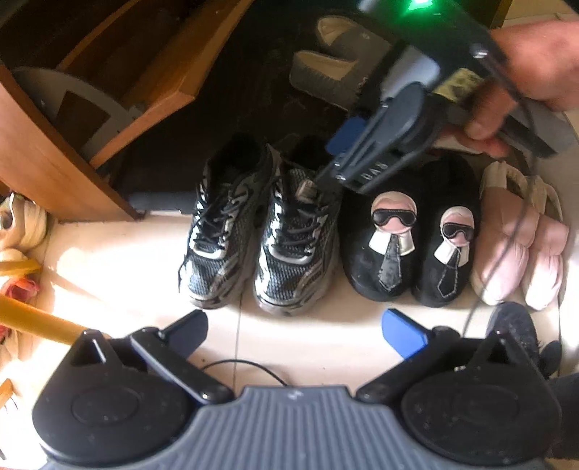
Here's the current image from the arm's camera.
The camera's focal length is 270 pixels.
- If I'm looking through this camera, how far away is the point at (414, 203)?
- 29.9 cm
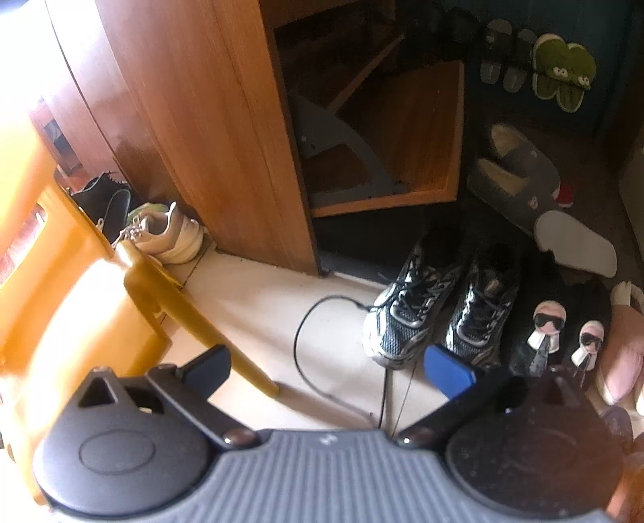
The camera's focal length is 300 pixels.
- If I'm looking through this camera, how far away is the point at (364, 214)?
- 59.1 cm
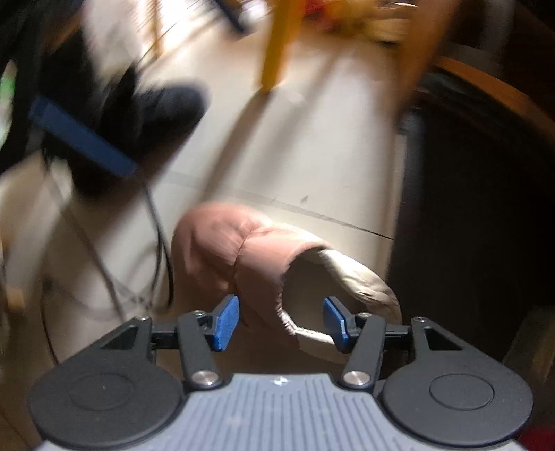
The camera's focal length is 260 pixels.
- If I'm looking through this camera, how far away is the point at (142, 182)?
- 31.3 cm
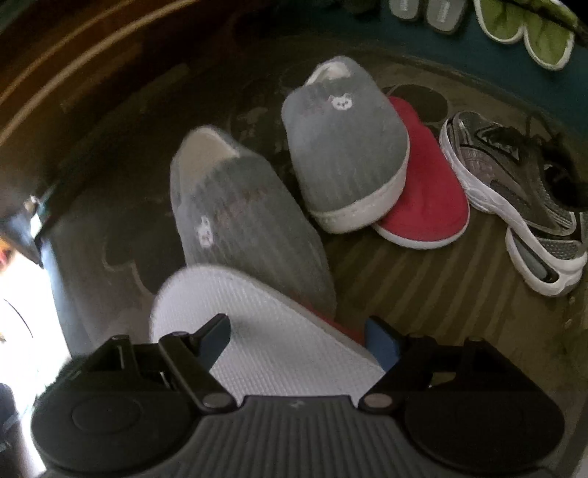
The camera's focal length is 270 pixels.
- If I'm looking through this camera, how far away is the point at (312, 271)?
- 18.6 cm
